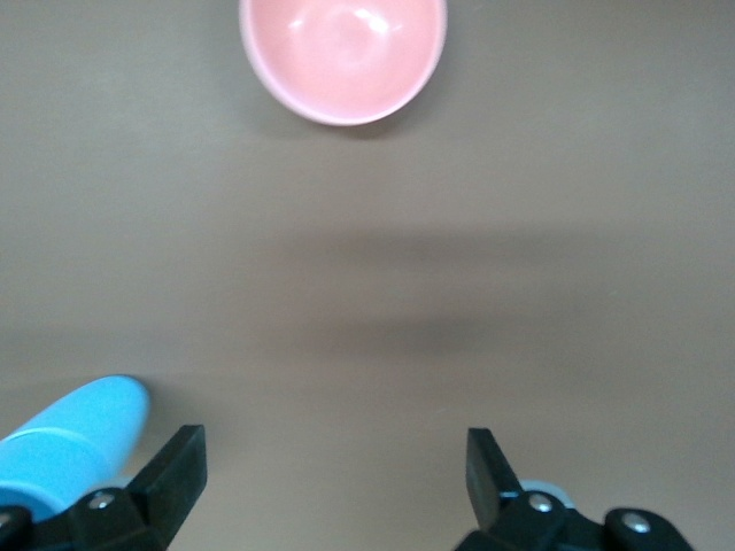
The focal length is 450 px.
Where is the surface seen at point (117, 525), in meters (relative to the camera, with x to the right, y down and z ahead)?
(-0.055, 0.054, 0.096)

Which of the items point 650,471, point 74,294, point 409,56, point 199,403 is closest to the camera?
point 409,56

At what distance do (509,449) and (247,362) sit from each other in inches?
11.01

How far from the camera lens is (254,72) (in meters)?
0.35

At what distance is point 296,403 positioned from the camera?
1.387ft

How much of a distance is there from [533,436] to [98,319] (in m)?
0.43

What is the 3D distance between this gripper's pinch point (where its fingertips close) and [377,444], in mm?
298

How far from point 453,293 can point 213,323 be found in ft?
0.72

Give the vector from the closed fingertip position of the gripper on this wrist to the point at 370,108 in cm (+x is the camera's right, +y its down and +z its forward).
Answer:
(1.1, -18.3, 16.0)

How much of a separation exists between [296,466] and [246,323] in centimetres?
15.7

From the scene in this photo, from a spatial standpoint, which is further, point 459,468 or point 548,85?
point 459,468

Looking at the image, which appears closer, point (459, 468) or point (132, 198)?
point (132, 198)

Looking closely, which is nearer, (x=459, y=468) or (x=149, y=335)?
(x=149, y=335)

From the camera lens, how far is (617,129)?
386 millimetres

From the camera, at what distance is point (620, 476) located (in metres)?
0.48

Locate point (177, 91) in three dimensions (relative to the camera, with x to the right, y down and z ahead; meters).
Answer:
(-0.152, -0.147, 0.348)

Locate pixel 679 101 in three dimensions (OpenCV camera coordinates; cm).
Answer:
(27.0, -15.4, 38.5)

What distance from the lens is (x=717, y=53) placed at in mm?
378

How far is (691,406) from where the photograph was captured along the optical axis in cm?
46.5

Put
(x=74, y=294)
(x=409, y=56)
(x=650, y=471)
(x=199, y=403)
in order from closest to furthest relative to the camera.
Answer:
1. (x=409, y=56)
2. (x=74, y=294)
3. (x=199, y=403)
4. (x=650, y=471)

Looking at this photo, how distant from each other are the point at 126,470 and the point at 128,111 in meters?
0.33

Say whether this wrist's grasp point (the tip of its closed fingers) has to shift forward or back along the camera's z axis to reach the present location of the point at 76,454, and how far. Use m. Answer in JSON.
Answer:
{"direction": "forward", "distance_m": 0.130}

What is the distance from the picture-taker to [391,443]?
44.3 cm

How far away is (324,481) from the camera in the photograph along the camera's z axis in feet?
1.47

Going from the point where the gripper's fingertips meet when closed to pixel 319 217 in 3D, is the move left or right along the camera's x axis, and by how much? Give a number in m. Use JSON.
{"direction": "left", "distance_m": 0.033}

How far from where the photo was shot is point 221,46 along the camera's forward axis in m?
0.34

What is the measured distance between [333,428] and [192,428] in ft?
1.00
